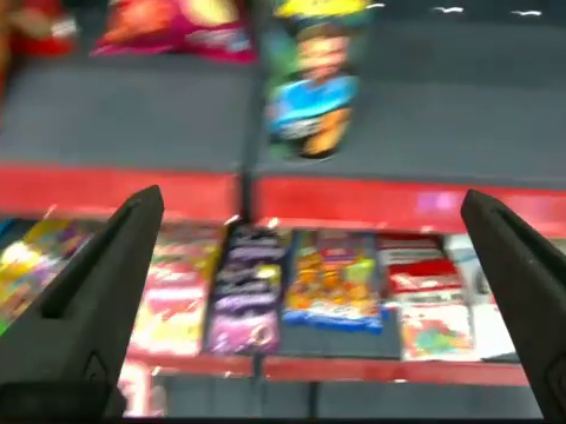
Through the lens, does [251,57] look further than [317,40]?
Yes

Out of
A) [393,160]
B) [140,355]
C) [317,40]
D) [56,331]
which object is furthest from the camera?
[140,355]

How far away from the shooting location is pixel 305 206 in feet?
0.99

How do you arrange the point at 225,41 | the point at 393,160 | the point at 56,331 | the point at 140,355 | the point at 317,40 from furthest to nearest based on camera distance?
1. the point at 140,355
2. the point at 225,41
3. the point at 393,160
4. the point at 317,40
5. the point at 56,331

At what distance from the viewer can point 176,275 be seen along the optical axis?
65.9 centimetres

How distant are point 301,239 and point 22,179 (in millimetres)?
478

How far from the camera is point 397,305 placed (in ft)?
2.14

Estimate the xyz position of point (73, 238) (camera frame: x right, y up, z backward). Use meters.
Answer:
(-0.400, -0.051, -0.730)

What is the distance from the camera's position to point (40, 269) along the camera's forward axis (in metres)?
0.68

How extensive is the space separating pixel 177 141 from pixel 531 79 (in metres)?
0.36

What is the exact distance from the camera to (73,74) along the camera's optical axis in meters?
0.39

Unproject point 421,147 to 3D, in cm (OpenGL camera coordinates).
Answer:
(11.4, 5.3, -31.8)

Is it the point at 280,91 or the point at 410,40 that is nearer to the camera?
the point at 280,91

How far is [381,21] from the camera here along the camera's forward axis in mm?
480

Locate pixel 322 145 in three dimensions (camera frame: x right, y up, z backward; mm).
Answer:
(29, 50, -292)

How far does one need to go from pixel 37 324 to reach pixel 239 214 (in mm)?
234

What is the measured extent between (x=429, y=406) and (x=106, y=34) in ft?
3.32

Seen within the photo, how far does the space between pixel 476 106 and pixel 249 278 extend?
458 millimetres

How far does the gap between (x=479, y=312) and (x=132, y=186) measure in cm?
59.7

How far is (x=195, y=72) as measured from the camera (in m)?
0.40

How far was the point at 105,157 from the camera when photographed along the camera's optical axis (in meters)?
0.31

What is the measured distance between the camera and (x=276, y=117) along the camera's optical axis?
0.957 feet

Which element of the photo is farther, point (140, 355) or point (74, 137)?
point (140, 355)
